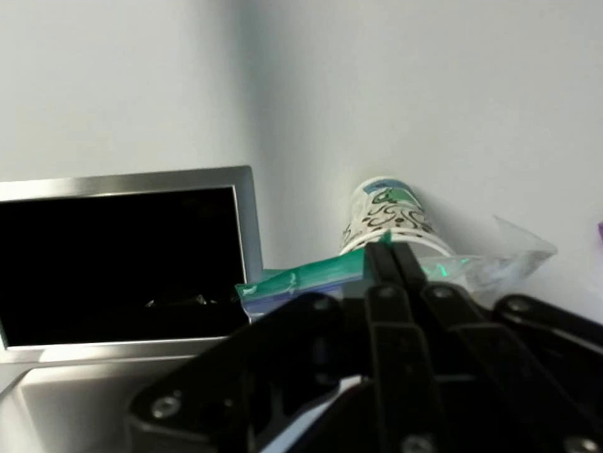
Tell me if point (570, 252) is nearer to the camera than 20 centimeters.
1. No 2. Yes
1

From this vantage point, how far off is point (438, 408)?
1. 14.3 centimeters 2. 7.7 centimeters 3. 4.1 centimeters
2

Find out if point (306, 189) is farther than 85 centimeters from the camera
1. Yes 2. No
2

